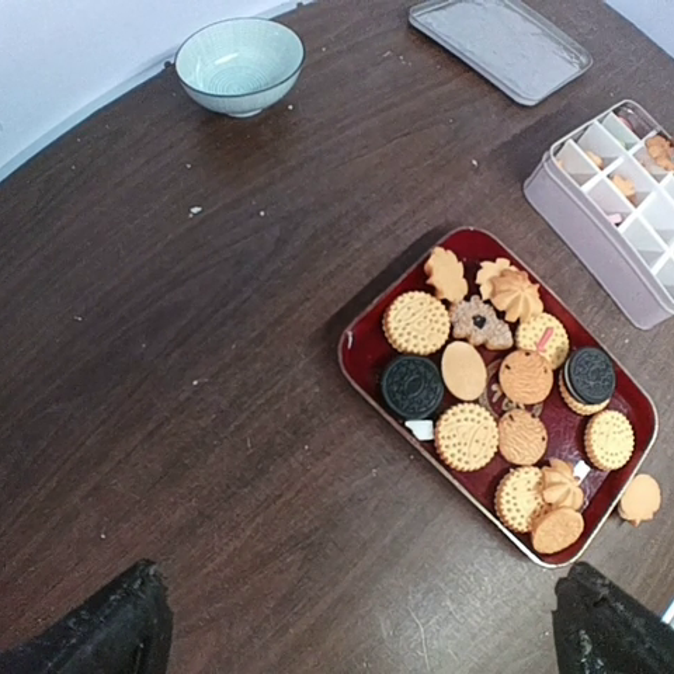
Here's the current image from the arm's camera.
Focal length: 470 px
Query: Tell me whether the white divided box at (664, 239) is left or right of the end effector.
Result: Right
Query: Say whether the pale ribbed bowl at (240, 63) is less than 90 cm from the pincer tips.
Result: Yes
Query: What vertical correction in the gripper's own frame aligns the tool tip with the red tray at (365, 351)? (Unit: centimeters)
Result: Down 5 cm
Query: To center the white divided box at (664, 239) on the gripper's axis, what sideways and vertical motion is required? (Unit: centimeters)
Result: Right 28 cm / up 3 cm
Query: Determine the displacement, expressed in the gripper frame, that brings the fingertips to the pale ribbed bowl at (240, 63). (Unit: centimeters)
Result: Left 11 cm / up 18 cm / forward 39 cm
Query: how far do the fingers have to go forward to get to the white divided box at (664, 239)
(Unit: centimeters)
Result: 32 cm
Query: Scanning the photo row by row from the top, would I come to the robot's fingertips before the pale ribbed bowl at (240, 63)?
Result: No
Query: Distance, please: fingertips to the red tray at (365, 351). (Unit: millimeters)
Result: 251 mm
